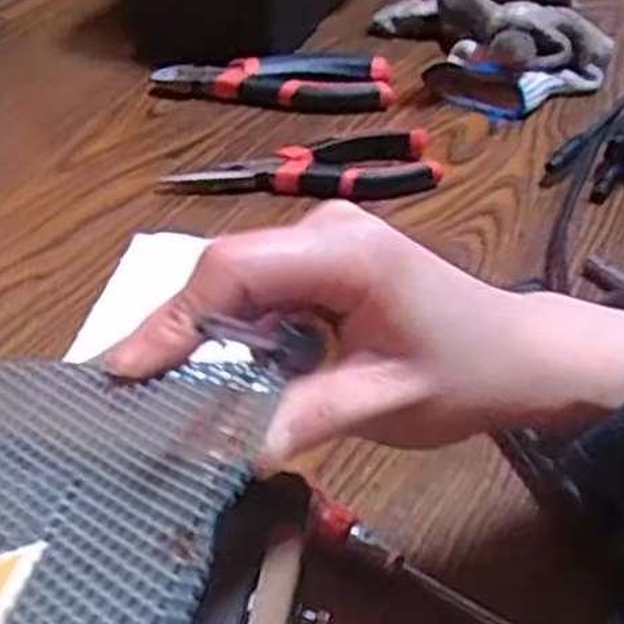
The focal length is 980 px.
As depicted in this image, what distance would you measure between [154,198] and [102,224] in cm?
3.5

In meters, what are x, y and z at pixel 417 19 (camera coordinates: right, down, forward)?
(0.076, -0.211, 0.704)

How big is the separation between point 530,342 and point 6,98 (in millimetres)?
483

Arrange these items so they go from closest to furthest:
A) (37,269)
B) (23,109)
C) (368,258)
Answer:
(368,258), (37,269), (23,109)

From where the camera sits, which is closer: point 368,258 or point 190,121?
point 368,258

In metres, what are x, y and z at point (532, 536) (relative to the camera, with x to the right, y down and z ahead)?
(0.084, 0.086, 0.382)

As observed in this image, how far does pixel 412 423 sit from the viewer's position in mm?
274

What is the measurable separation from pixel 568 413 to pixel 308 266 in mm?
96

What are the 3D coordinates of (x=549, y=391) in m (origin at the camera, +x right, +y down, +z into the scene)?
(0.069, 0.023, 0.287)

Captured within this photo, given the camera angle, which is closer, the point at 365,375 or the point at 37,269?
the point at 365,375

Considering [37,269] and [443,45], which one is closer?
[37,269]

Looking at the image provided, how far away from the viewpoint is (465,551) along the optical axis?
0.390m

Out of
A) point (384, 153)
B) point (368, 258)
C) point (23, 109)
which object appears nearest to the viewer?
point (368, 258)

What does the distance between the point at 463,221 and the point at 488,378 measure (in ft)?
0.924

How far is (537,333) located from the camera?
0.967 ft

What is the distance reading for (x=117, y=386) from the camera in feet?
0.815

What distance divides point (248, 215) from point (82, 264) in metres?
0.097

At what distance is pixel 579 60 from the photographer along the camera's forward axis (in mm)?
633

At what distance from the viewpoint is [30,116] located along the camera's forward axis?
25.29 inches

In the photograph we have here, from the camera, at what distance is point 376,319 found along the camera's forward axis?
26.1 centimetres

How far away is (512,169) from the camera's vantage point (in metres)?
0.589

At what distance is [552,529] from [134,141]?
1.199ft

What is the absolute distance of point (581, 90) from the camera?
64.5 cm
